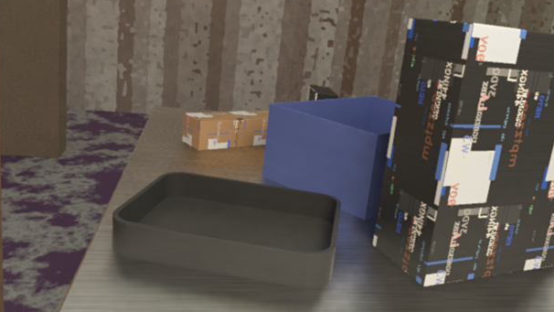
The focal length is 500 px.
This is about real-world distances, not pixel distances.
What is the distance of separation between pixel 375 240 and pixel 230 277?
13.6 cm

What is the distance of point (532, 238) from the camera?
15.97 inches

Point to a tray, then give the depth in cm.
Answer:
[231, 220], 44.7 cm

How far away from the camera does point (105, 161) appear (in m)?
2.484

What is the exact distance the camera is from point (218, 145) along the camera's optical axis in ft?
2.186

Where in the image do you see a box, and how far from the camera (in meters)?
(487, 148), 0.357 meters

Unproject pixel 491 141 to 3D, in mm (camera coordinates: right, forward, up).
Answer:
(155, 356, 11)

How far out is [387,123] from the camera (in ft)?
2.256

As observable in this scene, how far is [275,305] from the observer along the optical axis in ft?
1.092

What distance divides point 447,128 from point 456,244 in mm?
92

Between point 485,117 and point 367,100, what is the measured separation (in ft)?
1.136

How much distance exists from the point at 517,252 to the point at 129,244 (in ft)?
1.000

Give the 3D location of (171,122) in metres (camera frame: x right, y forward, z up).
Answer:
(-0.164, 0.785, 0.053)

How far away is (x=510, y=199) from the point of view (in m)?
0.382

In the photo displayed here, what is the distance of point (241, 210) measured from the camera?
0.469m

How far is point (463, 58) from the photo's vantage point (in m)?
0.328
